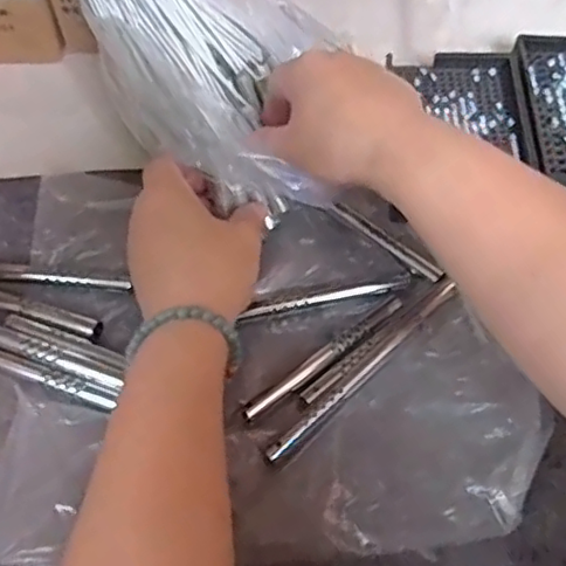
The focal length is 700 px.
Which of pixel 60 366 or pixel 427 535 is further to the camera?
pixel 60 366

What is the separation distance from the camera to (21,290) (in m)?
0.423

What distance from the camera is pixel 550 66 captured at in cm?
49.3

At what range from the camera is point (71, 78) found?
521 millimetres

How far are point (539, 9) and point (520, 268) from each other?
360 mm

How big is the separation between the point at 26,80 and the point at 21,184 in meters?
0.100

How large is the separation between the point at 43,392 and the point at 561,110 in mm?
371

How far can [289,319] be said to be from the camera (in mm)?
406

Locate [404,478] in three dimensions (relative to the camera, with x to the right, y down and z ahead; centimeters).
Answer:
(6.0, 9.7, 34.4)

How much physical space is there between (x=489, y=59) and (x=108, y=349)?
32.8 cm

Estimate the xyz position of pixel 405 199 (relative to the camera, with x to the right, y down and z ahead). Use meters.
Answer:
(0.055, -0.037, 0.317)

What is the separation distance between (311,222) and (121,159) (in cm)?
13.6

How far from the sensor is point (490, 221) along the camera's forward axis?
28.6 centimetres

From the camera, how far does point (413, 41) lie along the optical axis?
21.28 inches

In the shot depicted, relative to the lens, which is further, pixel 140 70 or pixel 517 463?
pixel 140 70

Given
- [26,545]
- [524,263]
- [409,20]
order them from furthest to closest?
1. [409,20]
2. [26,545]
3. [524,263]

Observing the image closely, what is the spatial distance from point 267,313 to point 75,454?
5.03 inches

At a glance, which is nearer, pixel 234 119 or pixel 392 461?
pixel 392 461

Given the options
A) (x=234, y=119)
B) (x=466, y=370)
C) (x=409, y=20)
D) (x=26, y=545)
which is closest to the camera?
(x=26, y=545)

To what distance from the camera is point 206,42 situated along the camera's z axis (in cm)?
43.0

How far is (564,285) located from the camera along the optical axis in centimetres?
26.5

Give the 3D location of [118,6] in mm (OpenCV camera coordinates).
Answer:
(-96, -161, 421)

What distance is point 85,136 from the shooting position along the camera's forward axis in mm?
492
